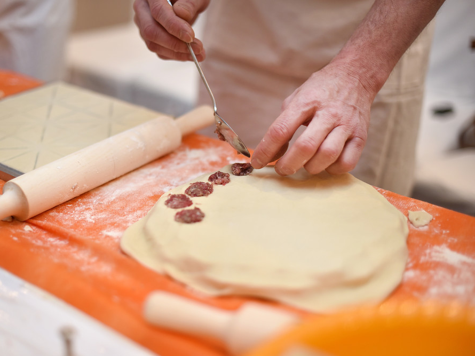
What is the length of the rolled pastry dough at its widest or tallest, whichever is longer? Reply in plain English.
Looks like 345 millimetres.
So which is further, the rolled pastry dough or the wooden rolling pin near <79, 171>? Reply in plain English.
The wooden rolling pin is the more distant one.
